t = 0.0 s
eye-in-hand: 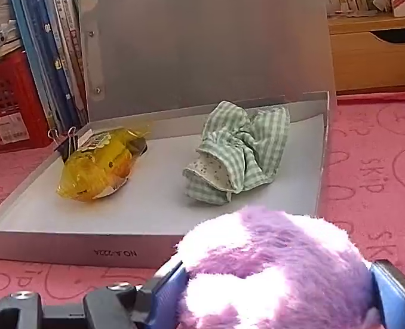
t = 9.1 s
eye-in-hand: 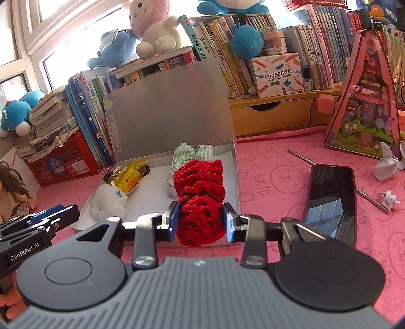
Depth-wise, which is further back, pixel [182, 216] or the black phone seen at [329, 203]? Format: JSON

{"answer": "black phone seen at [329, 203]"}

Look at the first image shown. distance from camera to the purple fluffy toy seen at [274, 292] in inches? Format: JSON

{"answer_in": 4.5}

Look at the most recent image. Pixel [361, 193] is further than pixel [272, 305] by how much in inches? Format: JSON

{"answer_in": 6.9}

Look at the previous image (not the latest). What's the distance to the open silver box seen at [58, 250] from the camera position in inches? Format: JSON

{"answer_in": 13.7}

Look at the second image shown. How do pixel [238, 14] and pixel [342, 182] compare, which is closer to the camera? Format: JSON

{"answer": "pixel [342, 182]"}

